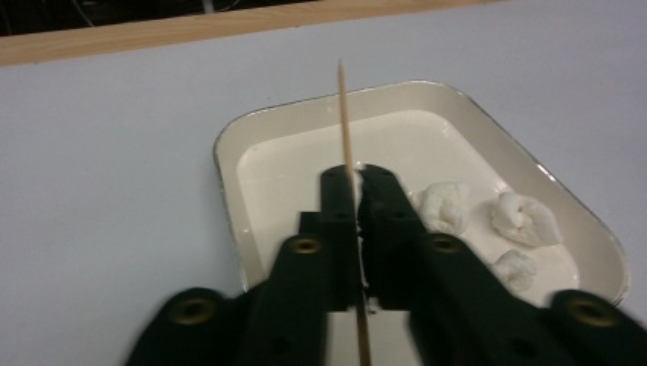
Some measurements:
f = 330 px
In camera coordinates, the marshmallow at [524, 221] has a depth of 15.4 cm.
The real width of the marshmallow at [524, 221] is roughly 2.0 cm.
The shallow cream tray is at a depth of 20.3 cm.
